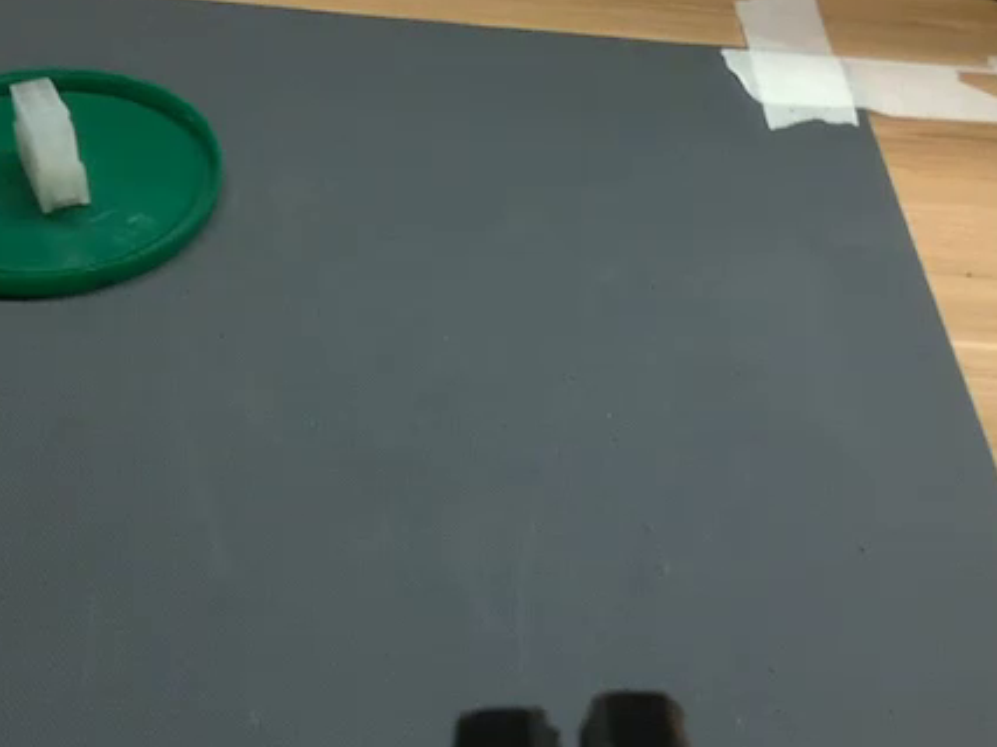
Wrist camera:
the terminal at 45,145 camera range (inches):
14
